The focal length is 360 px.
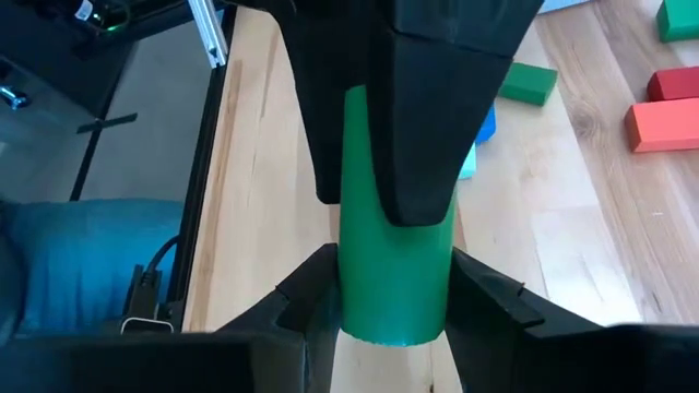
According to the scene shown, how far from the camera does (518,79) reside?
0.275 m

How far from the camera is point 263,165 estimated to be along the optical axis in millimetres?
341

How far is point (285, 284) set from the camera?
7.8 cm

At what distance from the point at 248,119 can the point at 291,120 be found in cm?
5.3

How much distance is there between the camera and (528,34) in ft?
1.011

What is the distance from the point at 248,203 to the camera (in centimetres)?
32.7

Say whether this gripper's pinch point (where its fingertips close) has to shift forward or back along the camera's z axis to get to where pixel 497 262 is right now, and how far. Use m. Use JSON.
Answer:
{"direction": "forward", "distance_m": 0.128}

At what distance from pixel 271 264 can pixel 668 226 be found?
27.5 cm

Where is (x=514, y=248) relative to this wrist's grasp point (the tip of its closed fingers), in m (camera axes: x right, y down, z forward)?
(0.098, 0.015, 0.128)

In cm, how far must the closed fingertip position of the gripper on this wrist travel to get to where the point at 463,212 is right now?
16.6

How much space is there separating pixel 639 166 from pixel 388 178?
0.243 meters

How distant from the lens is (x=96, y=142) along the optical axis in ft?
6.016

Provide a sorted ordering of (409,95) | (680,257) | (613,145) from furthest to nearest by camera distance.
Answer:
(613,145) > (680,257) > (409,95)

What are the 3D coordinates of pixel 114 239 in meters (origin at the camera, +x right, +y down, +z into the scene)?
(-0.461, 0.079, 0.674)

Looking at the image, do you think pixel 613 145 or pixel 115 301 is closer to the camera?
pixel 613 145

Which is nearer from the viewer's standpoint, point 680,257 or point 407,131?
point 407,131

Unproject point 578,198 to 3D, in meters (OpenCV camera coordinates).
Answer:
(0.152, 0.000, 0.238)

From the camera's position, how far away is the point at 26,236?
71.4cm

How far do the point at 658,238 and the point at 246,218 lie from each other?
0.991 ft

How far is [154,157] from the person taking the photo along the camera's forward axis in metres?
1.643

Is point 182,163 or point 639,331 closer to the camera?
point 639,331

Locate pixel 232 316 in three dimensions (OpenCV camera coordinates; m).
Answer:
(-0.098, 0.094, 0.283)

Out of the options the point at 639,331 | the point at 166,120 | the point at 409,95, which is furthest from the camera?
the point at 166,120

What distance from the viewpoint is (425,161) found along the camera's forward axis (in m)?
0.073

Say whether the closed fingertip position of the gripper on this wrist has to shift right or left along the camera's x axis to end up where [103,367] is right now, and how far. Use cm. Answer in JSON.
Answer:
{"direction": "left", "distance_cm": 3.7}

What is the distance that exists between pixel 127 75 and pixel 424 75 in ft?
8.218

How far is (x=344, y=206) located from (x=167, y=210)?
0.687m
